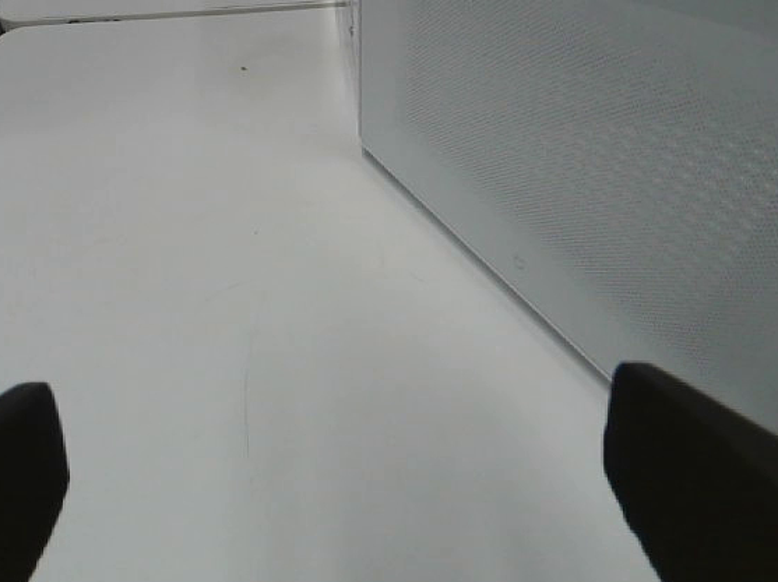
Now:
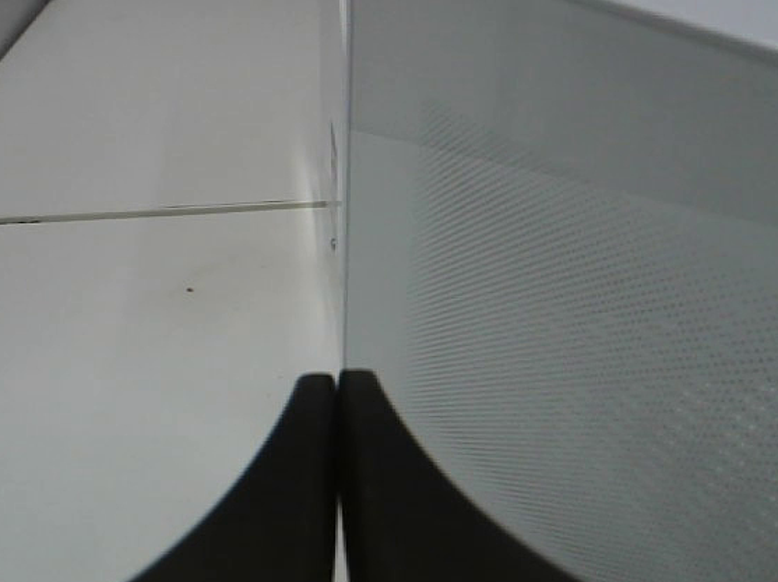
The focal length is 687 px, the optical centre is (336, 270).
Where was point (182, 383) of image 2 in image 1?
[245, 129]
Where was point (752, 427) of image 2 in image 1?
[558, 73]
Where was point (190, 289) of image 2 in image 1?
[244, 68]
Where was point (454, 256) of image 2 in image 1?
[424, 5]
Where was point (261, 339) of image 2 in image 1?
[299, 102]
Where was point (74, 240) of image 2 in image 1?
[150, 34]
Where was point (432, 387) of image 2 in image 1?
[413, 102]
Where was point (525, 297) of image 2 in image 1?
[462, 25]
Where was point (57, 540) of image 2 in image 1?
[177, 214]
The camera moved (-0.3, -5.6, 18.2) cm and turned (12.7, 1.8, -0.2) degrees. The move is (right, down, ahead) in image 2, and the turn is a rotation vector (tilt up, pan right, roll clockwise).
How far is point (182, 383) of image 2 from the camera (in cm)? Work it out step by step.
Match in image 1: (245, 129)
Lens distortion: small
Corrected for the turn = (245, 129) rotated by (-12.7, -1.8, 0.2) degrees = (225, 283)
Parallax in y = 283 − 383 = -100 px
Pixels from centre = 283 − 270 = 13 px
Depth = (focal length × move down − pixels from centre × move ahead) ÷ parallax = (687 × (-5.6) − 13 × 18.2) ÷ (-100) = (-3847.2 − 236.6) ÷ (-100) = -4083.8 ÷ (-100) = 40.8 cm
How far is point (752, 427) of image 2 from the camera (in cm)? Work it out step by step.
Match in image 1: (558, 73)
Lens distortion: small
Corrected for the turn = (558, 73) rotated by (-12.7, -1.8, 0.2) degrees = (527, 232)
Parallax in x = 527 − 752 = -225 px
Pixels from centre = 527 − 336 = 191 px
Depth = (focal length × move right − pixels from centre × move ahead) ÷ parallax = (687 × (-0.3) − 191 × 18.2) ÷ (-225) = (-206.1 − 3476.2) ÷ (-225) = -3682.3 ÷ (-225) = 16.4 cm
